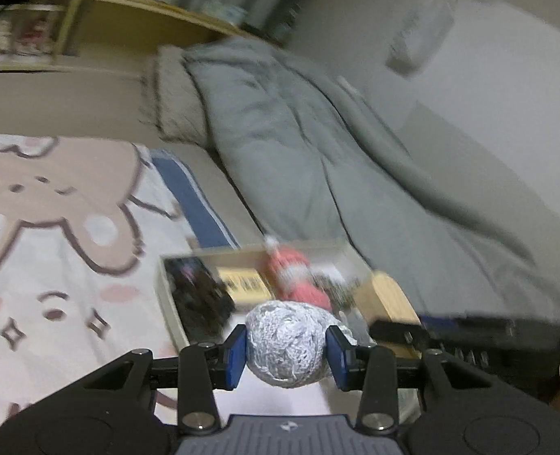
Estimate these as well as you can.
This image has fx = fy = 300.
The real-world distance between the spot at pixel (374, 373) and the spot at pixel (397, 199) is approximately 56.7 cm.
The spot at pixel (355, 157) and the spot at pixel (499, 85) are 58.9 cm apart.
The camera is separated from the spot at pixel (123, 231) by 37.3 cm.
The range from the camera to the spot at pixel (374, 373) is 7.9 cm.
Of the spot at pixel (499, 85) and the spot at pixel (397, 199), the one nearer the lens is the spot at pixel (397, 199).
